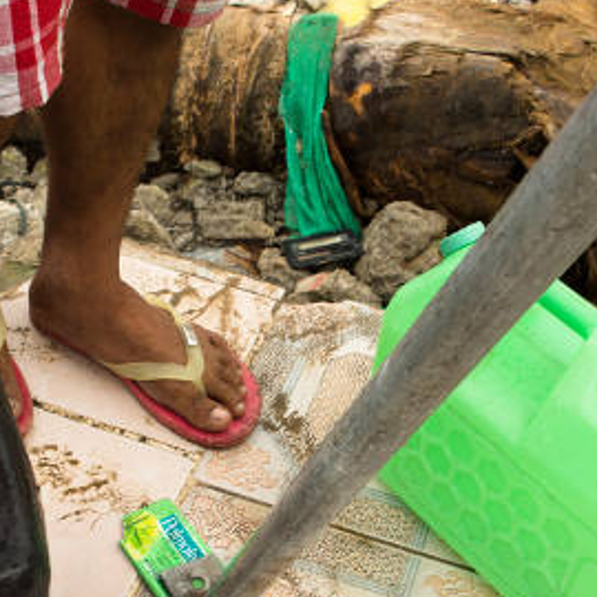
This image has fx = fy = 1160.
What's the distance from my viewpoint to the pink flip-flop at (182, 374)? Answer: ~99.7 centimeters.
Tell me how far into the scene the plastic bottle at (591, 469) sits, measured from the camera. Answer: ~80.0 centimeters.
Judging from the image, how far is the plastic bottle at (591, 469) from the pink flip-flop at (182, 374)? Answer: ~35.2 centimeters.
